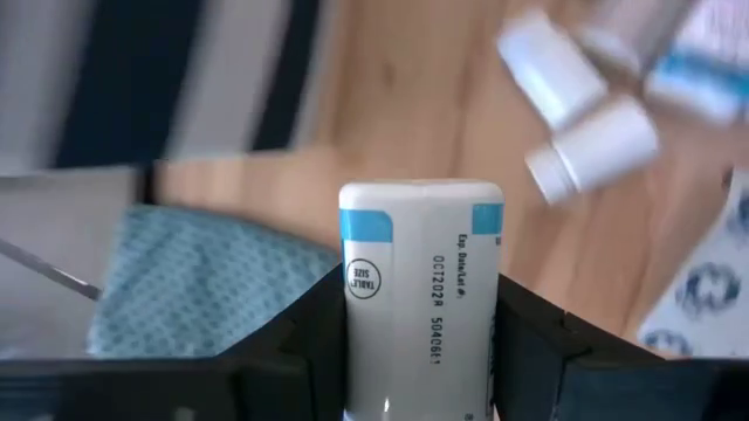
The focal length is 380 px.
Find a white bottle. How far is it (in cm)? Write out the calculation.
Location: (420, 297)
Opposite edges: (346, 300), (496, 300)
Span in pixels = 496 − 346 = 150 px
True span ≈ 3.2 cm
Distance = focal length × true span ÷ span in pixels = 380 × 3.2 ÷ 150 = 8.1 cm
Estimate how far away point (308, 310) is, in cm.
7.5
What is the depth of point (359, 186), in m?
0.079
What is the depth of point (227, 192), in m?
0.407
